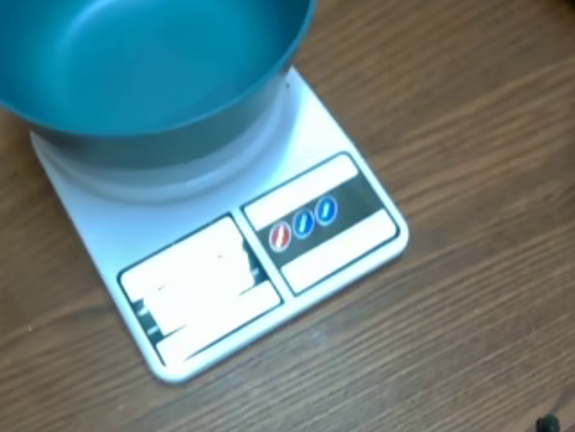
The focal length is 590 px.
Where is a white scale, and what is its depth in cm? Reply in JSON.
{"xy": [227, 236], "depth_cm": 30.2}
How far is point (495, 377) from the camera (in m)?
0.294
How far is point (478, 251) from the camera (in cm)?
31.9
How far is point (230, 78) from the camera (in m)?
0.314
